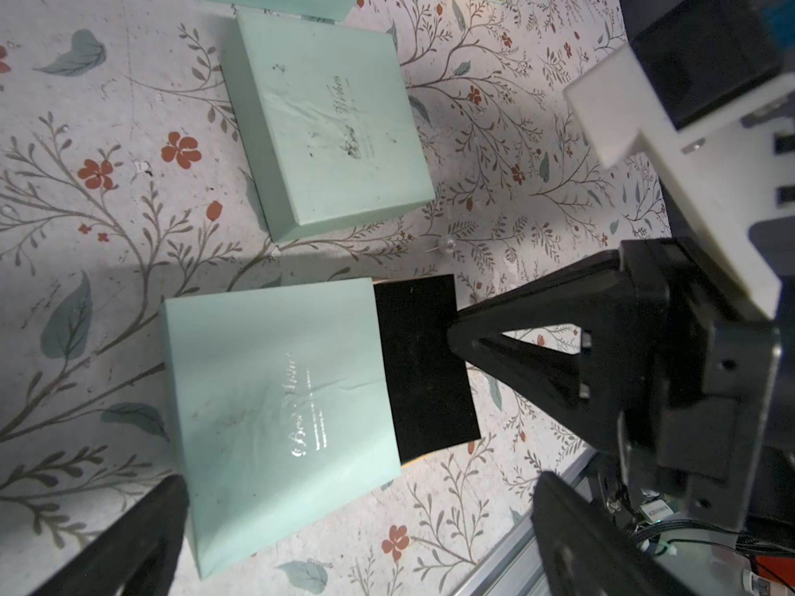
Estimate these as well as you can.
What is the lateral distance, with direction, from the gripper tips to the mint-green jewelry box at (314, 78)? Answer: left: 0.8 inches
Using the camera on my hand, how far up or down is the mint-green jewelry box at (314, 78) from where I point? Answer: up: 3.9 inches
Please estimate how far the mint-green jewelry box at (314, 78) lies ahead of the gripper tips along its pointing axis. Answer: ~5.2 inches
